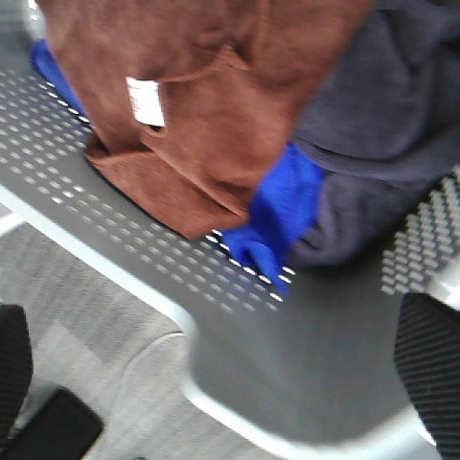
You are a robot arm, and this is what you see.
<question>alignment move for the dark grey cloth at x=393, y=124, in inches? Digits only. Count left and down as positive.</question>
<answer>[-3.8, -1.0]</answer>
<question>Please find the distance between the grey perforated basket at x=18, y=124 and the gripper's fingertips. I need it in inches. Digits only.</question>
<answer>9.8</answer>
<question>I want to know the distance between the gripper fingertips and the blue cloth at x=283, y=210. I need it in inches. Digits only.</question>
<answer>7.3</answer>
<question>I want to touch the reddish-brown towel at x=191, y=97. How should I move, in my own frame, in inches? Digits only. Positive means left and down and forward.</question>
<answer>[+0.3, -1.4, +7.4]</answer>
